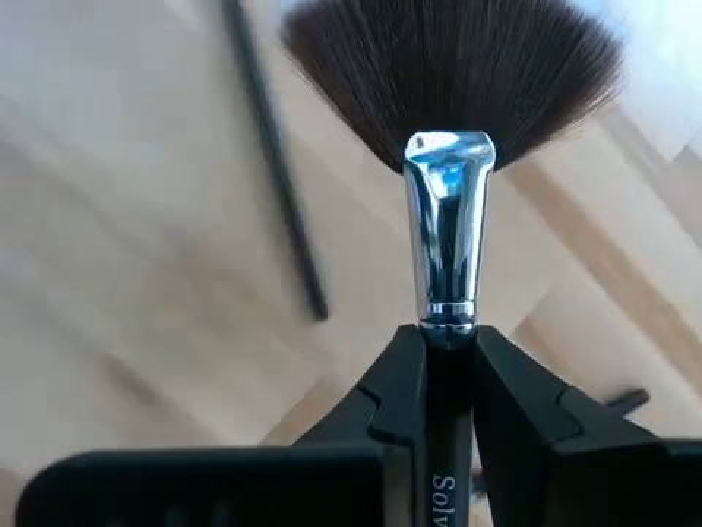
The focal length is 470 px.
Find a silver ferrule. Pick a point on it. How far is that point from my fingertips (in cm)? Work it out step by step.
Where the fingertips would meet: at (452, 343), depth ≈ 10.9 cm
Silver ferrule: at (448, 155), depth ≈ 9.0 cm
Forward = object depth − fingertip depth = 9.0 − 10.9 = -1.9 cm
Right of the fingertips ≈ -0.3 cm
Down from the fingertips ≈ -3.9 cm
Distance = √(forward² + right² + down²) = √((-1.9)² + (-0.3)² + (-3.9)²) = 4.3 cm
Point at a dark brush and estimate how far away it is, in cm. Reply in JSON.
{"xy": [493, 66], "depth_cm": 9.6}
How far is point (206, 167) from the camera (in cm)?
14.7
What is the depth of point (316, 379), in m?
0.161
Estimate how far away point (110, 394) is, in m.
0.145
